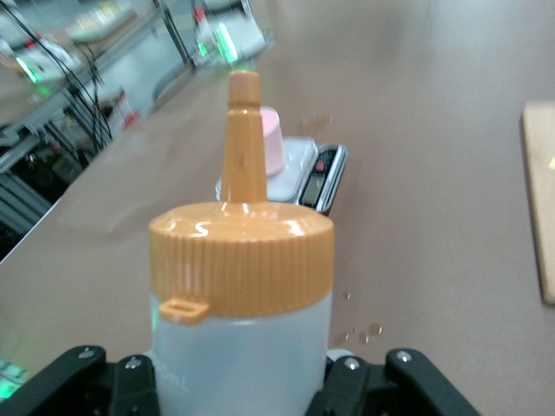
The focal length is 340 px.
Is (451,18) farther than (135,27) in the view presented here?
No

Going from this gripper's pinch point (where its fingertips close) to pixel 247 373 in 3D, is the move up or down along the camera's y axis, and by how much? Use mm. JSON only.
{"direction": "up", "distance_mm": 22}

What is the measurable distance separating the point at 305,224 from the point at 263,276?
0.063 feet

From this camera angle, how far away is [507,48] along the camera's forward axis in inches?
26.21

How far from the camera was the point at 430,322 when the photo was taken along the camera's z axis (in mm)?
370

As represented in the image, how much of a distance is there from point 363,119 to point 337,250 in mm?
301

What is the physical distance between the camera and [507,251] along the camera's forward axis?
39.8 centimetres

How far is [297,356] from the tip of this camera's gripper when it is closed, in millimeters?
86

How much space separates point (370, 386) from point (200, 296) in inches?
2.41

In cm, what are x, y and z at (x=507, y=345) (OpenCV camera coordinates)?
(23.1, 13.8, 33.6)

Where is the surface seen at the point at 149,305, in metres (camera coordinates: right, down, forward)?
(-0.192, 0.141, 0.492)

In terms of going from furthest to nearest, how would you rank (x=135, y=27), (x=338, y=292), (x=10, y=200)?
(x=135, y=27), (x=10, y=200), (x=338, y=292)

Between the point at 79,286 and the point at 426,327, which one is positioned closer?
the point at 426,327

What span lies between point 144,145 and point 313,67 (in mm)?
455

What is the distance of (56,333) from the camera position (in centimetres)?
50.4

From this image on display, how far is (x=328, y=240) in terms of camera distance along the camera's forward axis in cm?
13.8

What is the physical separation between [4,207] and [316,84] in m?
1.415

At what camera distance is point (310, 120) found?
68.7 cm

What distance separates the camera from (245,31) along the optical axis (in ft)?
3.089

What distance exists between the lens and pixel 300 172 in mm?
538

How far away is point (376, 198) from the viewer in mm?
505

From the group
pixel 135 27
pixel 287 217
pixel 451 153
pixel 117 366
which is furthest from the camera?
pixel 135 27

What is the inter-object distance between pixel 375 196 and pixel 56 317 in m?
0.533

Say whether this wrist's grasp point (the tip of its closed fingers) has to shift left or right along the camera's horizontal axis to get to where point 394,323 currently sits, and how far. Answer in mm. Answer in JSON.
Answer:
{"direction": "right", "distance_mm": 141}

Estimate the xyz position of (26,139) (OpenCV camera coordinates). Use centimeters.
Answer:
(-99.9, -27.5, 131.0)

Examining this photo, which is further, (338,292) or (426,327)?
(338,292)

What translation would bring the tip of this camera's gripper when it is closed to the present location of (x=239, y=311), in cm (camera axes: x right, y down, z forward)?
(0.2, -3.7, -8.9)
